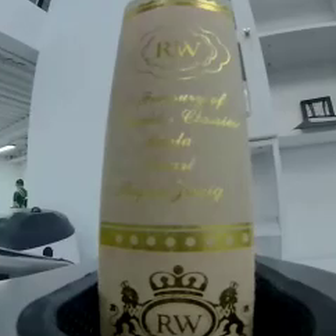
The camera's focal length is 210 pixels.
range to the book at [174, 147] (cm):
6.6
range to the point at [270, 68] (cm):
70.3
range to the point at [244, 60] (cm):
53.3
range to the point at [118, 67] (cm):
8.3
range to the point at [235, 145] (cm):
7.2
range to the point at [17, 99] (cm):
265.5
